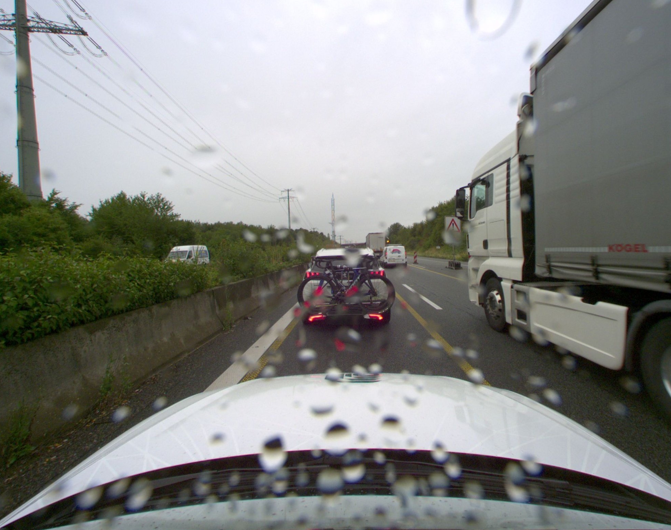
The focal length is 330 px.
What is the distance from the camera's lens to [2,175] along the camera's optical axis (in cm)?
3139

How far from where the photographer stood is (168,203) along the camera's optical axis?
43.0 m

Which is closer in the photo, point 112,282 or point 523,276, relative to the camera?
point 112,282

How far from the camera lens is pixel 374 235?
51390 millimetres

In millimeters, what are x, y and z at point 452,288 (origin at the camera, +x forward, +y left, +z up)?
(12305, -4394, -843)

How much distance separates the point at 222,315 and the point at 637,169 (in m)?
6.43

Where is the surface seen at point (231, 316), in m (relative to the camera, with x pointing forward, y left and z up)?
(6.77, 2.08, -1.01)

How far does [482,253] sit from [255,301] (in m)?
5.72

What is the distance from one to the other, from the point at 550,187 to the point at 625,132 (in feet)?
3.78

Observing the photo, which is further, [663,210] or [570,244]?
[570,244]

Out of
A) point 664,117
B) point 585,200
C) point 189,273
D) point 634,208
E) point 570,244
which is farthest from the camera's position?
point 189,273

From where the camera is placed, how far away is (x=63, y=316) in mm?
3052

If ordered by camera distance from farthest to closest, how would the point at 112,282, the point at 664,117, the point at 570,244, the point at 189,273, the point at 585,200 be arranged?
the point at 189,273 > the point at 112,282 > the point at 570,244 > the point at 585,200 > the point at 664,117

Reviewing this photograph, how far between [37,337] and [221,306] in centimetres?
391

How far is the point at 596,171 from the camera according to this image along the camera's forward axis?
3266mm

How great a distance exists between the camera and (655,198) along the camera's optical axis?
8.62ft

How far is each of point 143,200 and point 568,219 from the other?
45030 mm

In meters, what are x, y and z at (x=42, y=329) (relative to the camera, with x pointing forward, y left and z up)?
(2.97, 2.51, -0.54)

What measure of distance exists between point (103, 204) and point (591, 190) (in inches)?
2063

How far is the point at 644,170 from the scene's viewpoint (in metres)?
2.71

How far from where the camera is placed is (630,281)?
9.61 ft

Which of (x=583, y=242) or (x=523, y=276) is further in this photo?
(x=523, y=276)

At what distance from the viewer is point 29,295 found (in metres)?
2.94
